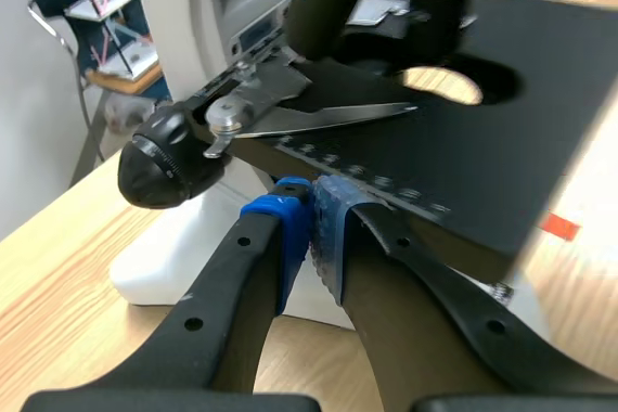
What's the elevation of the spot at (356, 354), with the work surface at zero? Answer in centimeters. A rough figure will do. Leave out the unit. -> 0
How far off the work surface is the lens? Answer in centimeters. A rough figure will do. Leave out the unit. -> 29
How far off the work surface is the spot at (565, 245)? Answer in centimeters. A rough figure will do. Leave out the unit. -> 0
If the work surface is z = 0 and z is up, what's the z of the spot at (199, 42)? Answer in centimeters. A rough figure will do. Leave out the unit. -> 19
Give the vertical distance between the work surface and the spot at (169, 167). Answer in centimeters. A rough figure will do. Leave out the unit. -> 14
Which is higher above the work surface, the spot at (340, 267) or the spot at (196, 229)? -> spot at (340, 267)
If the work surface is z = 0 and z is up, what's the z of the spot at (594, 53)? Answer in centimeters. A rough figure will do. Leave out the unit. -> 18
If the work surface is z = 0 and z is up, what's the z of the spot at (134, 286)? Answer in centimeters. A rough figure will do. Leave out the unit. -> 4
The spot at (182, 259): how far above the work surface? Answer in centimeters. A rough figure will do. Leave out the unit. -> 5
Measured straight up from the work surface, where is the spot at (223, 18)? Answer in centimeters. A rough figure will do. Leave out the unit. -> 20
